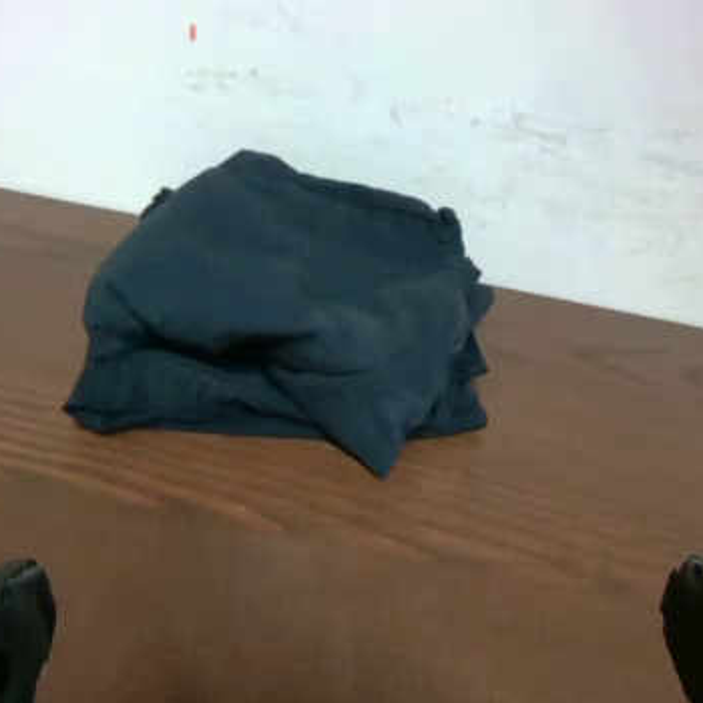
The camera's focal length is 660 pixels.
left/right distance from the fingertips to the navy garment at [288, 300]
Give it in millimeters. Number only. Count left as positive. +41
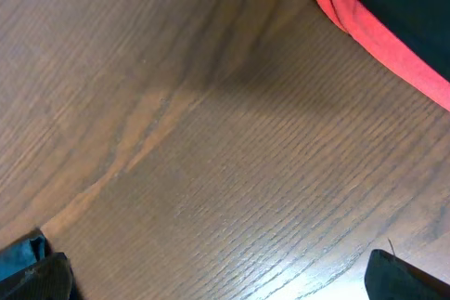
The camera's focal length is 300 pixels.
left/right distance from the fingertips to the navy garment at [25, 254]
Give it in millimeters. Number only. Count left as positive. +188
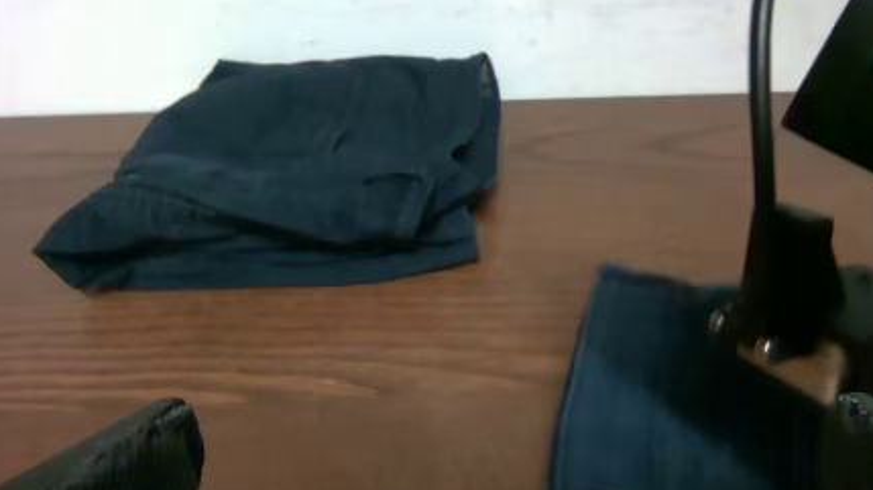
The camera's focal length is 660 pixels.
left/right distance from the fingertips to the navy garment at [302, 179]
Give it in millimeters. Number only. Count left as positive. +121
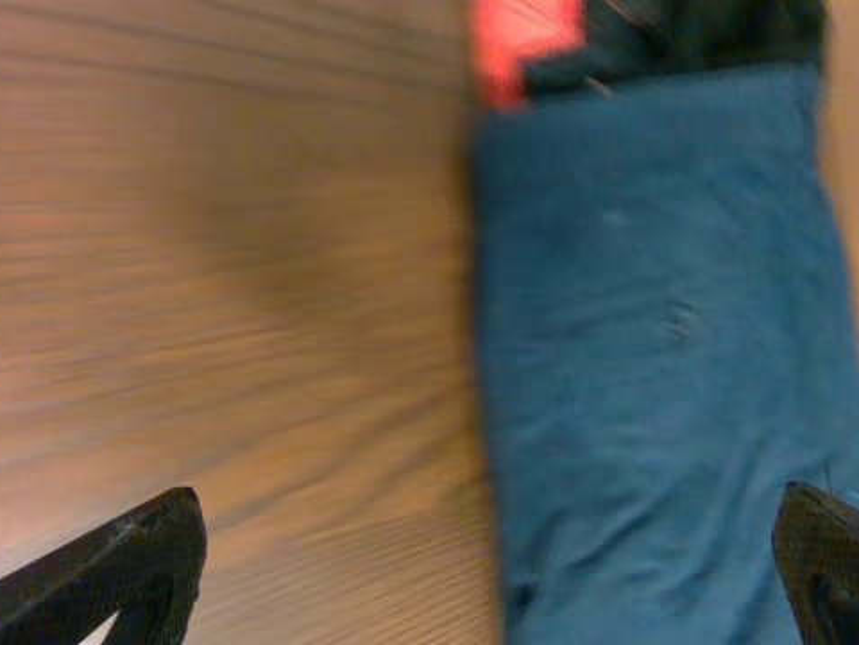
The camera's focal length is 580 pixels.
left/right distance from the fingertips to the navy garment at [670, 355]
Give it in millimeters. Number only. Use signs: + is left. -92
